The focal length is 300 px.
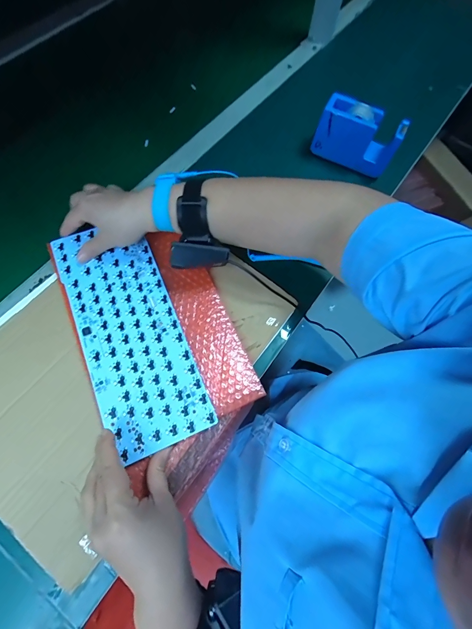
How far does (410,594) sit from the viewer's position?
0.509 feet

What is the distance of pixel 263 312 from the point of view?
0.414 metres

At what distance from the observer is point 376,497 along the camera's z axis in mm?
203

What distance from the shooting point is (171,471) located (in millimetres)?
336

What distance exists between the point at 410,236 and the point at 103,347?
0.352 m

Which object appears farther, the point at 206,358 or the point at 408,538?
the point at 206,358

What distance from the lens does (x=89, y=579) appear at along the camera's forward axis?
0.309 metres

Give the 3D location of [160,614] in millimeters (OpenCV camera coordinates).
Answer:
(-66, 260, 258)

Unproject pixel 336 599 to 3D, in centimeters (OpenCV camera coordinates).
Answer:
(6.1, 17.2, 17.9)

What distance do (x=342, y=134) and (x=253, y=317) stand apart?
13.04 inches

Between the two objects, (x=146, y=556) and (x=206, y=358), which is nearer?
(x=146, y=556)

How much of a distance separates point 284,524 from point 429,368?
16.3 cm

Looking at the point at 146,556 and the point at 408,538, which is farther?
the point at 146,556

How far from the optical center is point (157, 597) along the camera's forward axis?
261 millimetres

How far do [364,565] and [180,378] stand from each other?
0.238 m

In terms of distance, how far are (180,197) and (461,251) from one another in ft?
0.905

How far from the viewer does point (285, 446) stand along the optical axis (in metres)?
0.271

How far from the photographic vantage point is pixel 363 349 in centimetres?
54.4

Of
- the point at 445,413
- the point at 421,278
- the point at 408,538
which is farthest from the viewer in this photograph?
the point at 421,278

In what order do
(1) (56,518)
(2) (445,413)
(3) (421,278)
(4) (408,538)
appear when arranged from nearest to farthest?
1. (4) (408,538)
2. (2) (445,413)
3. (3) (421,278)
4. (1) (56,518)

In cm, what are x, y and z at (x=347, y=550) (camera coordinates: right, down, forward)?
(7.4, 15.7, 19.8)

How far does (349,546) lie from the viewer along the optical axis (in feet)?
0.652

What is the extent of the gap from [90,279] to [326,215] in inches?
12.09
